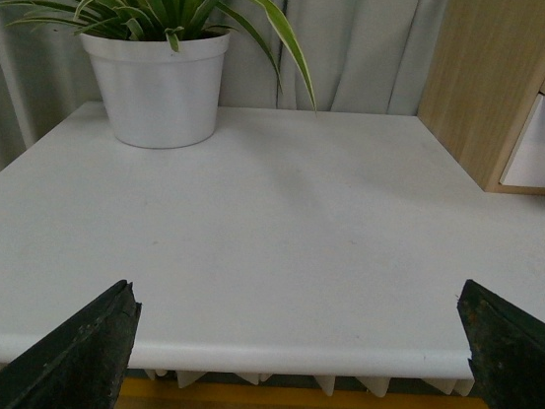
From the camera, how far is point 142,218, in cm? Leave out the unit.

37.7

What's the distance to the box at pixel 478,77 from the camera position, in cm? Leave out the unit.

49.1

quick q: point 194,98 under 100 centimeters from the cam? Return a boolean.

true

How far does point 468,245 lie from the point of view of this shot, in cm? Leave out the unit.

38.1

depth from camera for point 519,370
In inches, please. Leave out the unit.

3.1

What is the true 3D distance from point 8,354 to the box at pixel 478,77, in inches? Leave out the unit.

21.7

